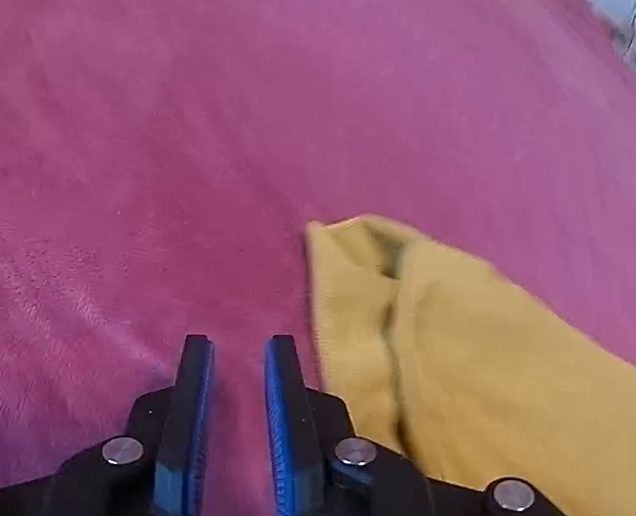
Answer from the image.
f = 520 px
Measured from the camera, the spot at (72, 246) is 16 cm away.
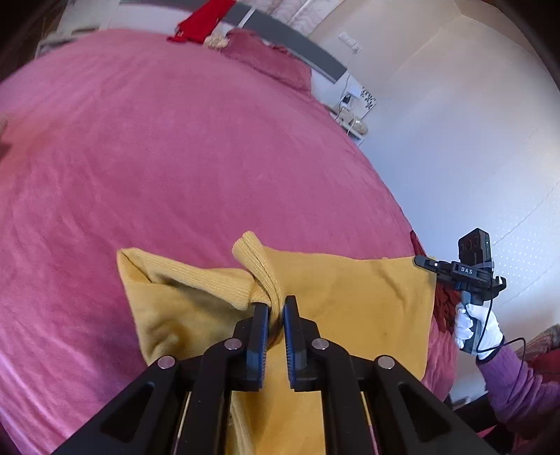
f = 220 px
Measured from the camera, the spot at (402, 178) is 138 cm away.
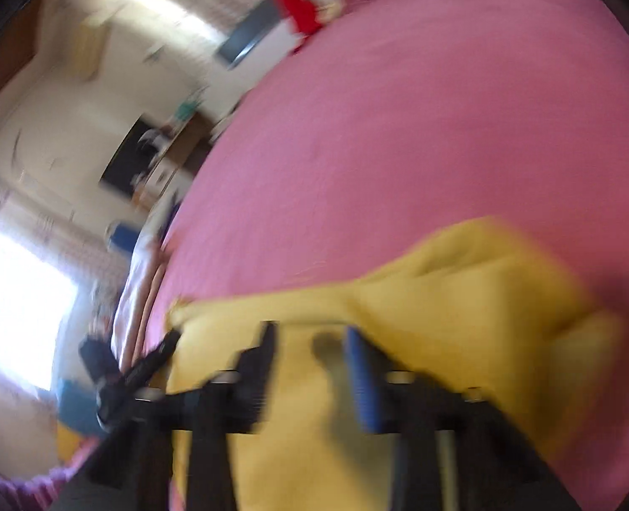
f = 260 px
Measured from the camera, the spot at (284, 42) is 120 cm away.
